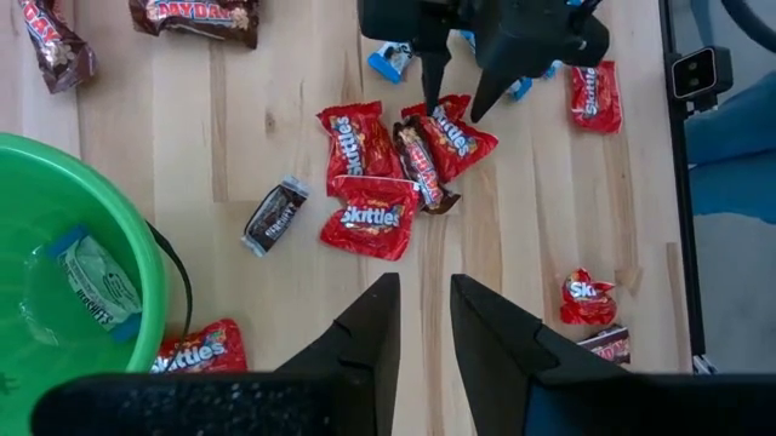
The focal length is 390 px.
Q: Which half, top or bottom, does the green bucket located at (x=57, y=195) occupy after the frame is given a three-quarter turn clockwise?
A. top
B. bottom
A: B
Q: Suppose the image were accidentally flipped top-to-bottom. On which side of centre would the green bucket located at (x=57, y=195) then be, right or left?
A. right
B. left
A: B
